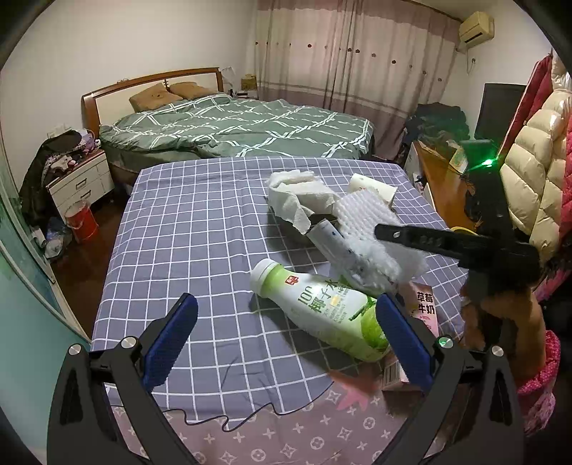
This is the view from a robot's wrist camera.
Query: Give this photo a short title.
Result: Hand-held gripper at a cluttered bedroom table
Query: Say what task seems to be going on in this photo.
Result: Someone seems to be using a hand-held gripper to pick up or sort items on a cloth-covered table.
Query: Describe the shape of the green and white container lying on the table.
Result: It is a roughly cylindrical bottle that narrows to a cap at one end.
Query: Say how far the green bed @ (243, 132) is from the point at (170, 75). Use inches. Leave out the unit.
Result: 66.3
